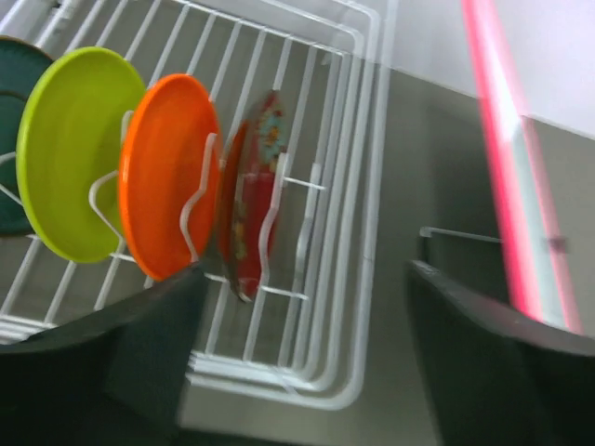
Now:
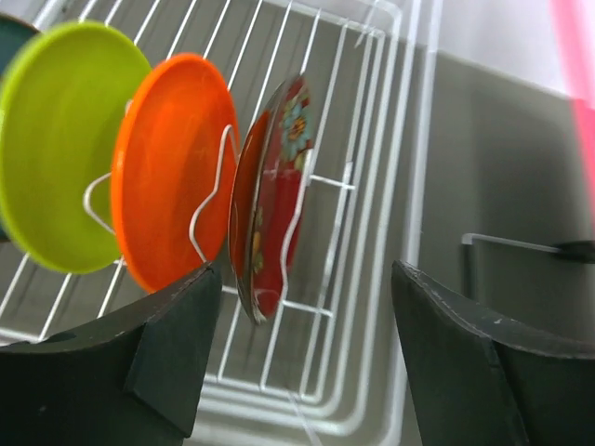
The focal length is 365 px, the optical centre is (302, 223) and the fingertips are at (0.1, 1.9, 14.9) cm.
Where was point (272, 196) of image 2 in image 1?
[251, 196]
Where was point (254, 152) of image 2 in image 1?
[234, 157]
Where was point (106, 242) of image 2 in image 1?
[106, 235]
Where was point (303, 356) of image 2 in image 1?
[281, 333]
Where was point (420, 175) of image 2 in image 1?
[376, 176]
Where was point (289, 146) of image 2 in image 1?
[265, 151]
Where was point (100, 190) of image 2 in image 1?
[104, 190]
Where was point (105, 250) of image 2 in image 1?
[105, 242]
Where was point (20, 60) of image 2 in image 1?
[40, 83]
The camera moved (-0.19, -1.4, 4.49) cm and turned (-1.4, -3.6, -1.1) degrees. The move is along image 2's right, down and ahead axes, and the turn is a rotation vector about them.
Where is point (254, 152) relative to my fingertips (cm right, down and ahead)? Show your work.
In image 1: (234, 157)
Lens distortion: small
Without the rotation = (234, 157) rotated by (1.4, 3.6, 1.1) degrees = (259, 147)
Parallax in x = 259 − 254 = 5 px, too small to triangulate
Estimated depth ≈ 20.0 cm
Right of the camera = (x − centre x) × depth ÷ focal length = (254 − 302) × 20.0 ÷ 365 = -2.6 cm
Down from the camera = (y − centre y) × depth ÷ focal length = (152 − 223) × 20.0 ÷ 365 = -3.9 cm
Offset = (right, down, depth) − fingertips = (-2.6, -3.9, 20.0) − (0.1, 1.9, 14.9) = (-2.7, -5.8, 5.1) cm
Between the fingers? no
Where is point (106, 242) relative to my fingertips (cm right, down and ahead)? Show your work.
In image 1: (106, 235)
Lens distortion: small
Without the rotation = (106, 235) rotated by (1.4, 3.6, 1.1) degrees = (135, 222)
Parallax in x = 135 − 106 = 29 px
Pixels from centre = 135 − 302 = -167 px
Depth = (focal length × move right − pixels from centre × move ahead) ÷ parallax = (365 × (-0.19) − (-167) × 4.49) ÷ 29 = (-69.35 − (-749.83)) ÷ 29 = 680.48 ÷ 29 = 23.5 cm
Right of the camera ≈ -12.8 cm
Down from the camera ≈ 1.3 cm
Offset = (right, down, depth) − fingertips = (-12.8, 1.3, 23.5) − (0.1, 1.9, 14.9) = (-12.9, -0.6, 8.6) cm
Between the fingers? no
